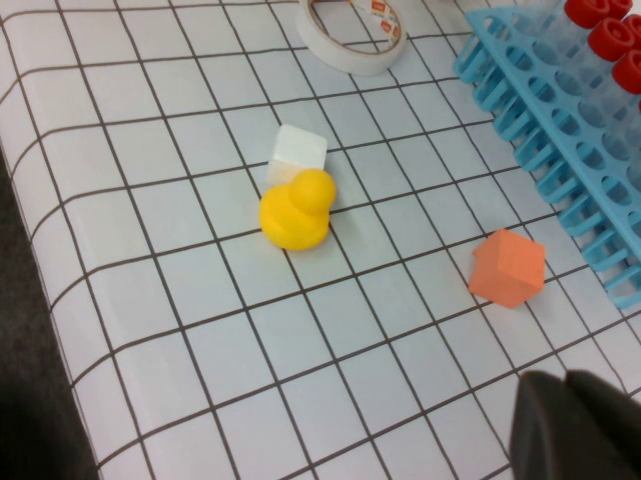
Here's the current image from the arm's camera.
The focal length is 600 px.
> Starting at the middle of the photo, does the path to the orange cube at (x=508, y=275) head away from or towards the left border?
away from
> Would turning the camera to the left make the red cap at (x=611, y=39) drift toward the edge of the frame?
yes
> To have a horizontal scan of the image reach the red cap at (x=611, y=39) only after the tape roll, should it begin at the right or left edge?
left
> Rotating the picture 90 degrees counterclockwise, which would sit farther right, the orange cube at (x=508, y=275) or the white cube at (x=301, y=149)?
the orange cube
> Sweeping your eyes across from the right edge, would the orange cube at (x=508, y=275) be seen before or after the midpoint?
before
